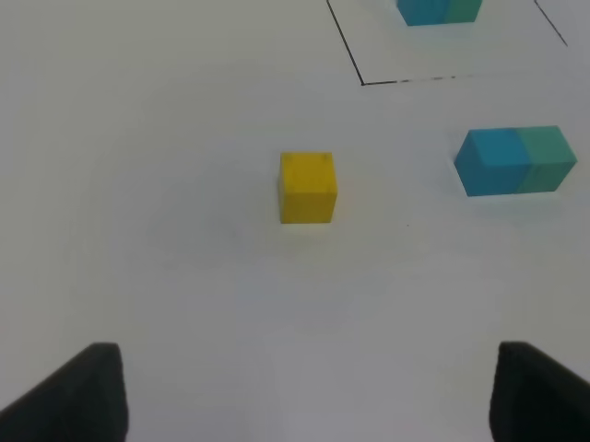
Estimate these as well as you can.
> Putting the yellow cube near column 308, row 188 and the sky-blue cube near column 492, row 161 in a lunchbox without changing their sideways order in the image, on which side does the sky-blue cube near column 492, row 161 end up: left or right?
Right.
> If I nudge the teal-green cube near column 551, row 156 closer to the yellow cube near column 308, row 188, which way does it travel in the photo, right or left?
Left.
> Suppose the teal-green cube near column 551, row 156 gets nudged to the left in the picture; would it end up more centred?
Yes.
